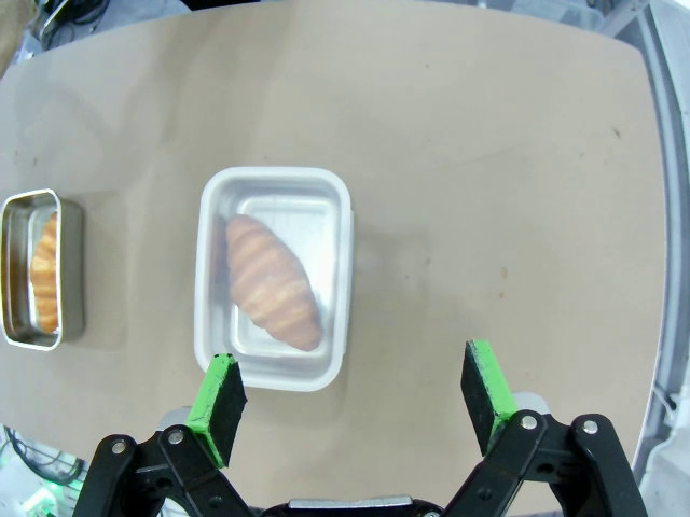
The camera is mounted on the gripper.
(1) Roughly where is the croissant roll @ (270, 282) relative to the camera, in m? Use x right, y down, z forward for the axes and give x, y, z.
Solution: (-0.068, 0.014, 0.347)
